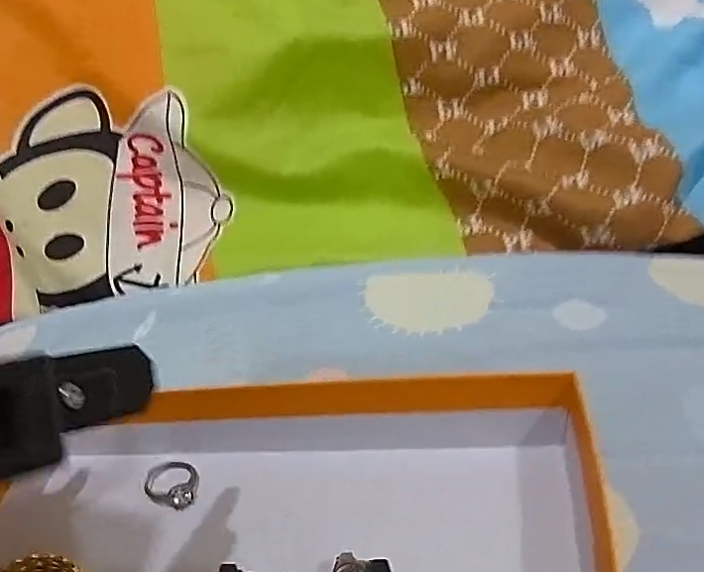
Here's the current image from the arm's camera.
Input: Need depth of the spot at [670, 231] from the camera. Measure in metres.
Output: ~0.308 metres
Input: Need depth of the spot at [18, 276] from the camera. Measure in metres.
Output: ~0.389 metres
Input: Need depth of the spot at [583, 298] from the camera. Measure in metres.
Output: ~0.274 metres
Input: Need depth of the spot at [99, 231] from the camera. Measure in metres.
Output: ~0.380 metres
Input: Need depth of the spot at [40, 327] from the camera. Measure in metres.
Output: ~0.332 metres
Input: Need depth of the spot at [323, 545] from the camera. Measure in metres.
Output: ~0.176 metres
